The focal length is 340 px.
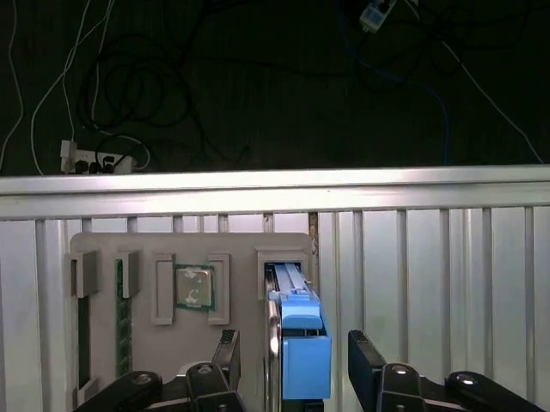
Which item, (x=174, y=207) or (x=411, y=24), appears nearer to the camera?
(x=174, y=207)

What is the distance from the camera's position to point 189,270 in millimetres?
285

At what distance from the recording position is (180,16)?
111.7cm

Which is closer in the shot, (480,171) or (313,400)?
(313,400)

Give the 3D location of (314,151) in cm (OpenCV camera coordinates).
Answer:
(13.0, -19.8, 114.1)

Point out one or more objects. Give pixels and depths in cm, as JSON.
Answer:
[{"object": "disk", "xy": [302, 344], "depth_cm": 14.4}, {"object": "ribbed metal table", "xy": [430, 282], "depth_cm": 30.8}, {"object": "grey holder tray", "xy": [173, 246], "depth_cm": 29.1}, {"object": "green memory stick", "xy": [124, 304], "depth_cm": 27.5}, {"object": "processor chip", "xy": [194, 287], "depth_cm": 28.3}]

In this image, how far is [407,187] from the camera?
30.7 cm

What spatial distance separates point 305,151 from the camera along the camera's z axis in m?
1.14

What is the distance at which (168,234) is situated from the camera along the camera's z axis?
11.49 inches

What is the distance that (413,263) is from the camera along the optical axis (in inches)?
12.11

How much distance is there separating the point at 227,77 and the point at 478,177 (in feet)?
3.22

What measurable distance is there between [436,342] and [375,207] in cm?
13.7

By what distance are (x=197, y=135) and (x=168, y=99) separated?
0.15 meters

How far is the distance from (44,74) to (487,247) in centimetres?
135.8

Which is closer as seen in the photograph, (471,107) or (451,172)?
(451,172)

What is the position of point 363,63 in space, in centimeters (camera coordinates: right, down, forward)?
(29.9, -49.8, 114.0)

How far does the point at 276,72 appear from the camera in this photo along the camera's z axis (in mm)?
1130

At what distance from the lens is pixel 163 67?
112.3cm
